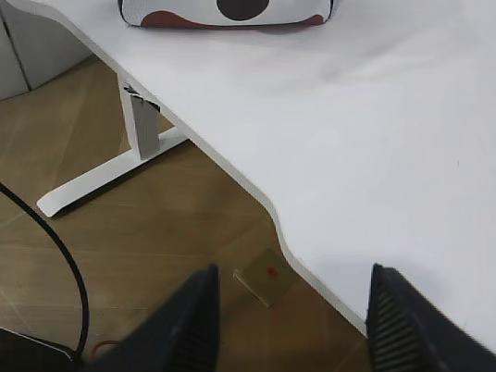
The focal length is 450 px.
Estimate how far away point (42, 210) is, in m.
1.267
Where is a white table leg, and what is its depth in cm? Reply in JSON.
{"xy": [149, 143], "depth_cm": 140.8}
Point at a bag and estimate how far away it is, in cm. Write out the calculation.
Location: (229, 18)
Opposite edges: (120, 13), (329, 13)
Span in the image = 329 - 120 = 209 px
Physical span ≈ 23.0 cm
Depth = focal length · physical span / span in the image = 450 · 23.0 / 209 = 49.5 cm
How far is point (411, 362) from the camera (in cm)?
8.8
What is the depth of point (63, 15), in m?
0.475
